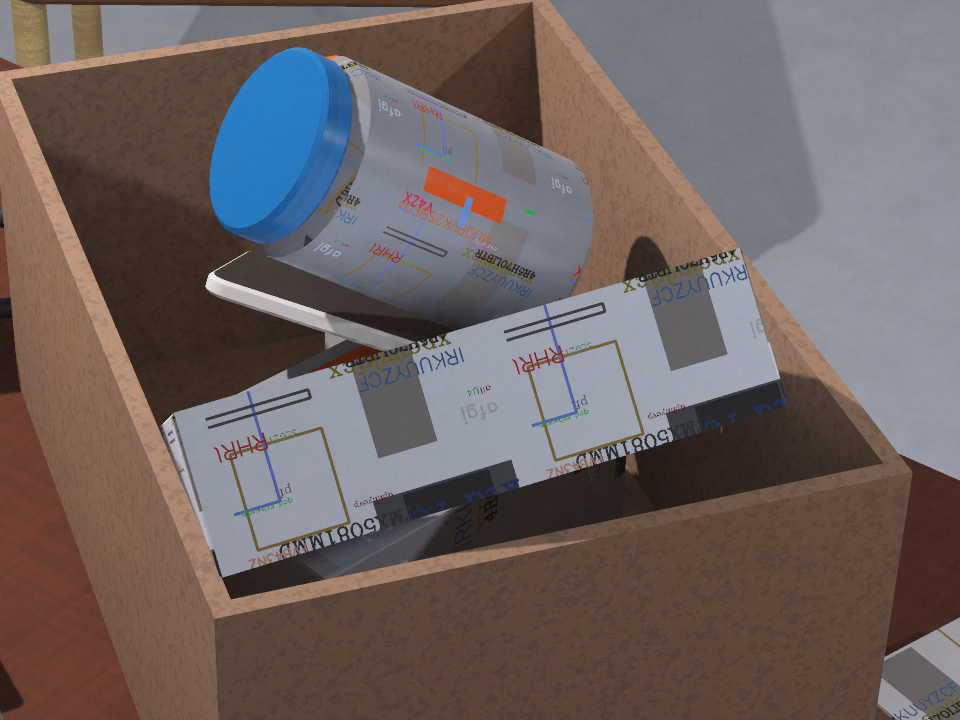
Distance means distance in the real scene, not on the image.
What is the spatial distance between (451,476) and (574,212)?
21.9cm

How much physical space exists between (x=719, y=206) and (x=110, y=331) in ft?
5.637

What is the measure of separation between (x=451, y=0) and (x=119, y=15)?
95.3 centimetres

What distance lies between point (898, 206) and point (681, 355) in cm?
180.3

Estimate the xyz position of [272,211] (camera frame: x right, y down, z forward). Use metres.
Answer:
(-0.081, -0.058, 1.058)

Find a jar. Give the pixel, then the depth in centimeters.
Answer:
(397, 193), 106.8 centimeters

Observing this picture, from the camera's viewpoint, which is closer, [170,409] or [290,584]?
[290,584]

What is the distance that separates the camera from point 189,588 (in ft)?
3.079

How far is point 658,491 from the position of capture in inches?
47.76

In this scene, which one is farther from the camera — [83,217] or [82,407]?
[83,217]

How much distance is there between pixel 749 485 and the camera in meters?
1.108

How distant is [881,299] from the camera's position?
2578 mm

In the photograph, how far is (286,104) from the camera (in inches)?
42.32

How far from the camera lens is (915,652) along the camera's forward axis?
1.107 metres

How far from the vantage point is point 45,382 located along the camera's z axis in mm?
1199

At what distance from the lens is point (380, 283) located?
1097 millimetres

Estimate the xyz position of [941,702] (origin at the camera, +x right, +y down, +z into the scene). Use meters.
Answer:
(0.185, 0.137, 1.083)

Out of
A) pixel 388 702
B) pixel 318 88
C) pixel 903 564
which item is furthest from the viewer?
pixel 903 564
